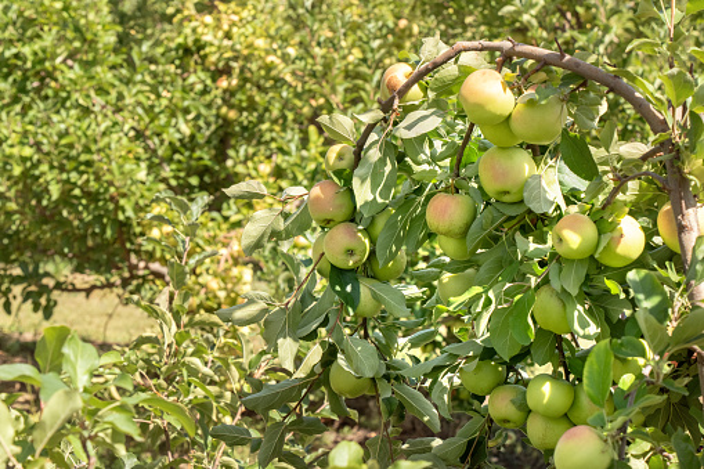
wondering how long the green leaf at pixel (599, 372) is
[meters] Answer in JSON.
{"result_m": 0.07}

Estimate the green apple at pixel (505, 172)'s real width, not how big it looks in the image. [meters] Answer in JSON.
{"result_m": 0.08}

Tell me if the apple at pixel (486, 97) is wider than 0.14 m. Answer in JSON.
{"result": false}

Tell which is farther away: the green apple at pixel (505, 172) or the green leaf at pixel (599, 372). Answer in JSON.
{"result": "green apple"}

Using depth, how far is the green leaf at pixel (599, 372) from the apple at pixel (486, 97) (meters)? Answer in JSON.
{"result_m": 0.39}

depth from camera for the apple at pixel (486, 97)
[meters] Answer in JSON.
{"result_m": 1.33}

